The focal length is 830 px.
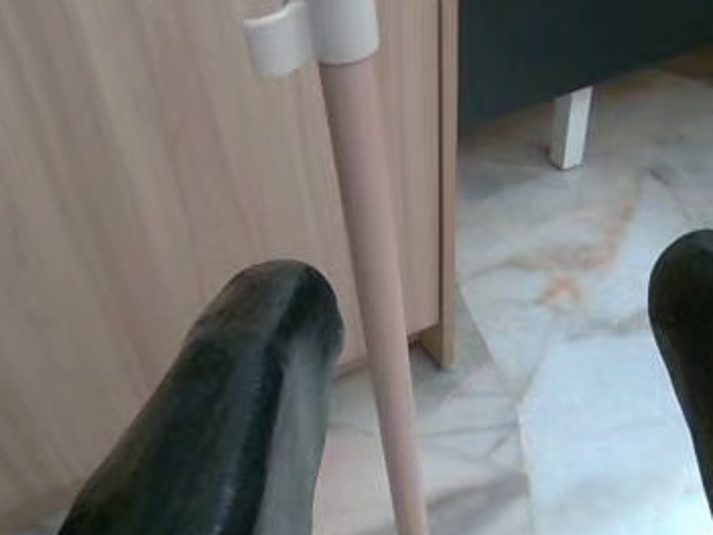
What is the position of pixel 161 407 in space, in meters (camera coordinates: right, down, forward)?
(-0.016, 0.012, 0.070)

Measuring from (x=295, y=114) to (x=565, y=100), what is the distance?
64.0 centimetres

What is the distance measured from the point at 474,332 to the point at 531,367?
0.284 feet

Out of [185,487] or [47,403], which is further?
[47,403]

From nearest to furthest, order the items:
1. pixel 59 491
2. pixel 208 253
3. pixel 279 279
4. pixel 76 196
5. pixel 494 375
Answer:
1. pixel 279 279
2. pixel 76 196
3. pixel 208 253
4. pixel 59 491
5. pixel 494 375

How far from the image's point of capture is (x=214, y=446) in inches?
2.49

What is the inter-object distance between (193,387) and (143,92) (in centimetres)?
57.5

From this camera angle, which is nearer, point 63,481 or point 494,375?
point 63,481

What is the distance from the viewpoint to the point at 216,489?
2.38 inches

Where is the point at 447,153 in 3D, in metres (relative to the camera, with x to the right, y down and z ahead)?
(0.089, -0.110, 0.794)

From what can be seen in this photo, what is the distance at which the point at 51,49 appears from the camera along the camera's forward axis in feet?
1.847

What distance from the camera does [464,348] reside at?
1014mm

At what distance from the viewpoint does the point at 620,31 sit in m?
1.025

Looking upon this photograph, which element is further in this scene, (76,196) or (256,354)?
(76,196)

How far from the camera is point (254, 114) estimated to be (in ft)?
2.190

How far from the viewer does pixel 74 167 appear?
0.620 meters

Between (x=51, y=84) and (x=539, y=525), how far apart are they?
619mm

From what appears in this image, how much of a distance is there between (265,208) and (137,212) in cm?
11.3

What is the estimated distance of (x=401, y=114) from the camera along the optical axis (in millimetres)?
740

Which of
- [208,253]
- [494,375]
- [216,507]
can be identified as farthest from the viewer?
[494,375]

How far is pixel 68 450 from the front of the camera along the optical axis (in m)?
0.784

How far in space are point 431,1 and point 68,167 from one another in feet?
1.051

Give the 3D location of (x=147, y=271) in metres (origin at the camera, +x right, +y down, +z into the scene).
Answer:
(-0.177, 0.004, 0.707)
